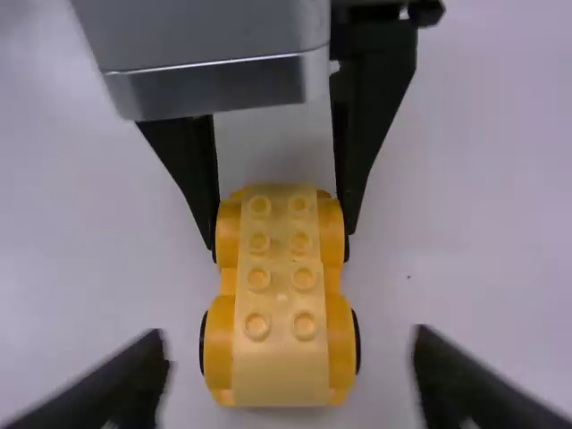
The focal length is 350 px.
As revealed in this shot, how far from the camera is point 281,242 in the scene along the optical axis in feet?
0.441

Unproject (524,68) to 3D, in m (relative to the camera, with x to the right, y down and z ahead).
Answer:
(0.165, -0.105, 0.241)

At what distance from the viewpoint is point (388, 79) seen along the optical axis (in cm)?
11.6

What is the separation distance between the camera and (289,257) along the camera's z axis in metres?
0.132

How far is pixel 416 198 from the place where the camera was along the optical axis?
0.190 meters

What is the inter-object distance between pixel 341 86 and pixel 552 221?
0.461 feet

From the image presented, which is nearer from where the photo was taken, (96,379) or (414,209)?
(96,379)

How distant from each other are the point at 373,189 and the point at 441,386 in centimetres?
13.0

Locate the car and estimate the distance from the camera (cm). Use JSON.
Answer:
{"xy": [281, 296], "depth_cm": 12.4}

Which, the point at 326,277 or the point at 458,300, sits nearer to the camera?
the point at 326,277

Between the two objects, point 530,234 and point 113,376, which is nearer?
point 113,376

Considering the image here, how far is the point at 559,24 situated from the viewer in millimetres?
265

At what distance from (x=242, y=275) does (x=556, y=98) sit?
0.781ft

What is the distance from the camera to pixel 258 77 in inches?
3.22

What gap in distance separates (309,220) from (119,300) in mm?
99

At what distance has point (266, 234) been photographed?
134 millimetres

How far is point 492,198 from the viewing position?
19.0 cm

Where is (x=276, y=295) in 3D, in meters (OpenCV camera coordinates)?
(-0.004, 0.027, 0.124)
